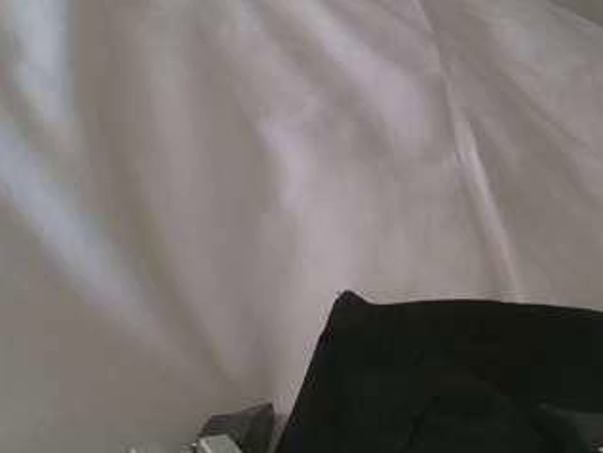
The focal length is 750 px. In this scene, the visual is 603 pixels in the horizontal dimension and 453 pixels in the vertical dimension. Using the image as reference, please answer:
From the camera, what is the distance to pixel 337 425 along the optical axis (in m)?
0.197

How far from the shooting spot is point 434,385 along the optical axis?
0.213 m

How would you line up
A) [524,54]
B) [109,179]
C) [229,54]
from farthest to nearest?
[524,54] → [229,54] → [109,179]

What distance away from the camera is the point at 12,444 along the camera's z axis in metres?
0.163

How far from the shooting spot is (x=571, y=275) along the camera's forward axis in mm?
312

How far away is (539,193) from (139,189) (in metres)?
0.215

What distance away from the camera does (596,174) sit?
0.461 meters

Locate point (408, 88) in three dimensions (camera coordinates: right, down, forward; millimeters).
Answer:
(65, -83, 450)

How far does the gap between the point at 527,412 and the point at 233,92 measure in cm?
22.4

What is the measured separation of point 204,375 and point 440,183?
0.181m

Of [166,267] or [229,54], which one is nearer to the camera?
[166,267]

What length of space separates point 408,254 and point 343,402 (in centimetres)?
9.0

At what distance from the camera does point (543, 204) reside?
371 mm

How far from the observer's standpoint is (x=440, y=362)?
0.728 ft

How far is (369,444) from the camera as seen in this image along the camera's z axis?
0.194m

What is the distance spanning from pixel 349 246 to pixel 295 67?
18.8cm

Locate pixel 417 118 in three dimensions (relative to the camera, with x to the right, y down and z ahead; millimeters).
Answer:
(65, -59, 412)

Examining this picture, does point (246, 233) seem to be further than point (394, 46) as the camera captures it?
No

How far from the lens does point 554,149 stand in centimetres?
46.8

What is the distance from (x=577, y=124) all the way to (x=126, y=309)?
0.437 m

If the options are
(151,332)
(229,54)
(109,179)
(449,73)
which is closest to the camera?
(151,332)

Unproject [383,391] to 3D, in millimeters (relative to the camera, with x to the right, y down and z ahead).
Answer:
(24, 47, 210)

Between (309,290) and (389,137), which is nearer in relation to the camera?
(309,290)
